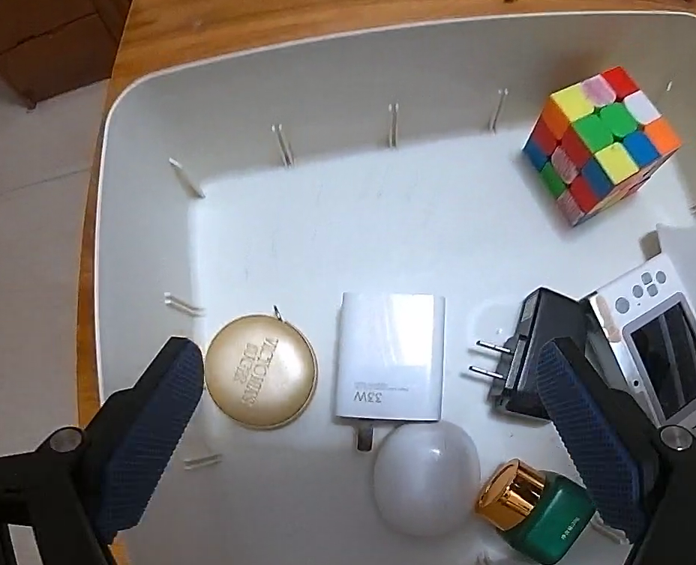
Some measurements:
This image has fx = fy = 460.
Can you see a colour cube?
yes

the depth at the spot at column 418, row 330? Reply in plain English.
I'd say 7.7 inches.

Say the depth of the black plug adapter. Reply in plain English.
That's 7.6 inches.

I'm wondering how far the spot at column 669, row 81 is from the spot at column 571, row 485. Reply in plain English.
I get 9.0 inches.

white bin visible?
yes

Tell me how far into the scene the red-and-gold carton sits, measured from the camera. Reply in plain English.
The camera can't see the red-and-gold carton from here.

